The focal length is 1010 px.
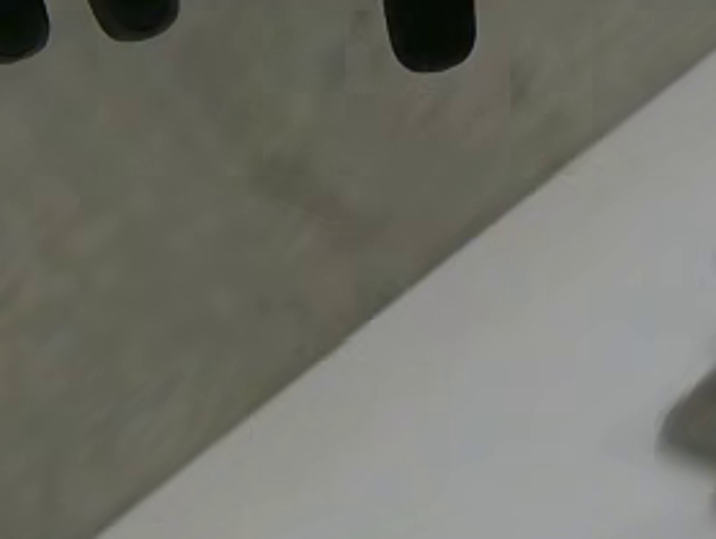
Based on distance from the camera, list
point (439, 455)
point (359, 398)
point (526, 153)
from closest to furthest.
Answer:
point (439, 455) → point (359, 398) → point (526, 153)

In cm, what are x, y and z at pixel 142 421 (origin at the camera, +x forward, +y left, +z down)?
(61.6, 12.9, 9.2)

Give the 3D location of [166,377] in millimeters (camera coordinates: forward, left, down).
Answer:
(622, 115, 66)

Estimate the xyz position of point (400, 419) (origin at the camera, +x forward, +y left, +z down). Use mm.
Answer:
(519, -22, 77)

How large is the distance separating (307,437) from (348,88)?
0.770ft

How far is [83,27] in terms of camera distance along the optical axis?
1.970 ft

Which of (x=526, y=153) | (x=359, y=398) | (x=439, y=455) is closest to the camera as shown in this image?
(x=439, y=455)

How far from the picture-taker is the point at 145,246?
0.616 meters

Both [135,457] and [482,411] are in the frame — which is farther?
[135,457]

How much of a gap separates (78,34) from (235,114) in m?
0.101

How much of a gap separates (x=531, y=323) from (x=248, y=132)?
0.224m

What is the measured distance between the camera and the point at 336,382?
0.607 meters

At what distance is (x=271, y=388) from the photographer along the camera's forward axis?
2.116 ft

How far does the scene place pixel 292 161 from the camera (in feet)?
2.135

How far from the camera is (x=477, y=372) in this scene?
517 mm

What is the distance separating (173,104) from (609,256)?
274 millimetres

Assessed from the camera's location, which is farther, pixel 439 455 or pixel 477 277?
pixel 477 277

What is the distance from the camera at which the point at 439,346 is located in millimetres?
568

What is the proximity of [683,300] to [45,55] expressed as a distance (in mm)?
379

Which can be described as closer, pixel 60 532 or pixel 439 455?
pixel 439 455

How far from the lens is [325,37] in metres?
0.658

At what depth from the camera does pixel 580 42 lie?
73.4 centimetres

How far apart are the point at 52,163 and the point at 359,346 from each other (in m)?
0.211
